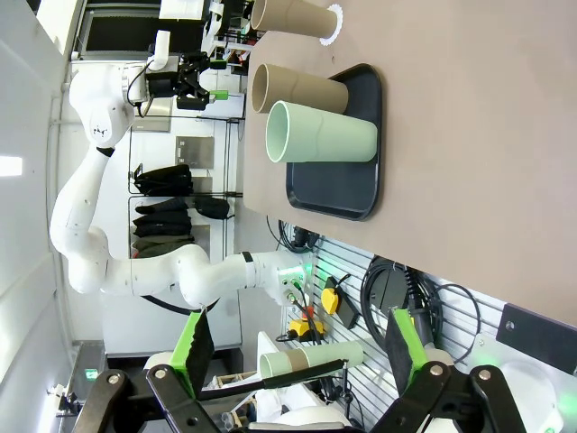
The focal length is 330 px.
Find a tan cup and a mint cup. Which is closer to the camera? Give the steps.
Tan cup: at (275, 83), depth ≈ 48.0 cm
Mint cup: at (303, 134), depth ≈ 41.9 cm
Comparison: 41.9 < 48.0
Closer to the camera: mint cup
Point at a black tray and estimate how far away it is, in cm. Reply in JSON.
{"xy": [341, 189], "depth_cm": 58.8}
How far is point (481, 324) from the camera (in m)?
0.459
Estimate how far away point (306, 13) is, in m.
0.532
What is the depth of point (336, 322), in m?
0.868
